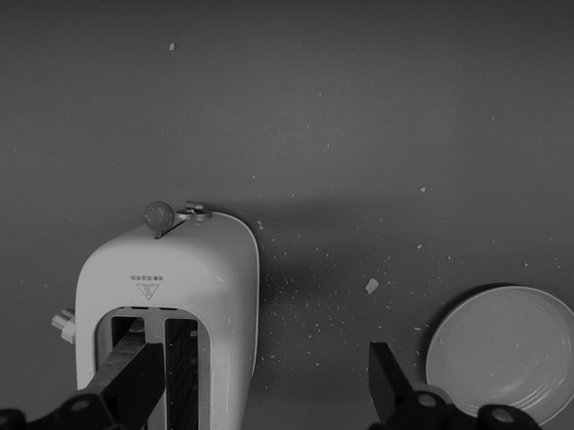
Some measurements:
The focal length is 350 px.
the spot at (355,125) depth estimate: 40 cm
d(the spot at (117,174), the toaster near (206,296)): 23 cm
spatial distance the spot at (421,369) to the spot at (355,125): 32 cm
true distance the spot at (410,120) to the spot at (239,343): 31 cm
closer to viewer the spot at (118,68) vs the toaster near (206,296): the toaster near (206,296)
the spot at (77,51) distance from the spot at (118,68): 5 cm
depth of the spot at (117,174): 41 cm
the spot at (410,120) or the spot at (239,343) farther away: the spot at (410,120)
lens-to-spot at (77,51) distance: 38 cm
